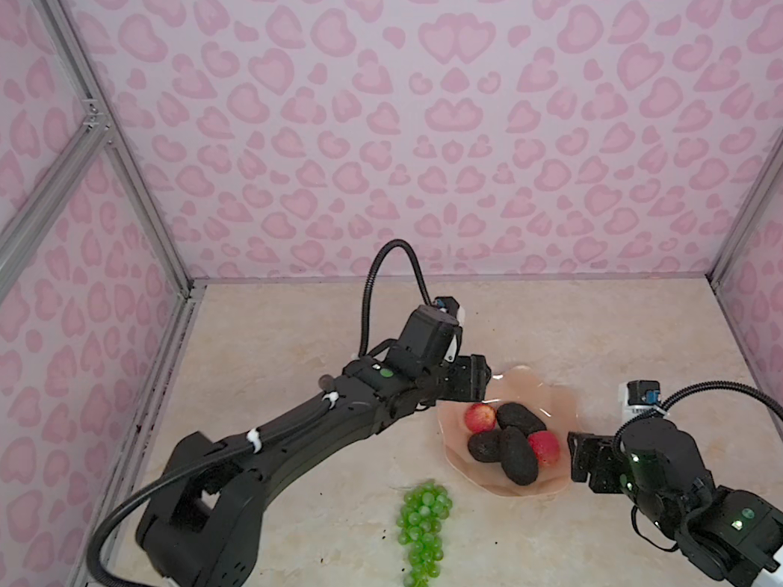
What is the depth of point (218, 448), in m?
0.489
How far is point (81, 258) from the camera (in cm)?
93.3
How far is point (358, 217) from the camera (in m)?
1.151
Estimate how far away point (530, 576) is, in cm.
83.7
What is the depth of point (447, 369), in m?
0.765
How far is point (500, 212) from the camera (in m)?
1.144
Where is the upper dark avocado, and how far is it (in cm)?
(484, 446), 91.6 cm
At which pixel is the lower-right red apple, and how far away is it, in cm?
(547, 449), 90.0 cm
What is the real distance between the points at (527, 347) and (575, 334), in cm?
10.8
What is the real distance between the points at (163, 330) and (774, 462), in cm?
121.1
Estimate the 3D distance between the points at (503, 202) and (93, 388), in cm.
82.7
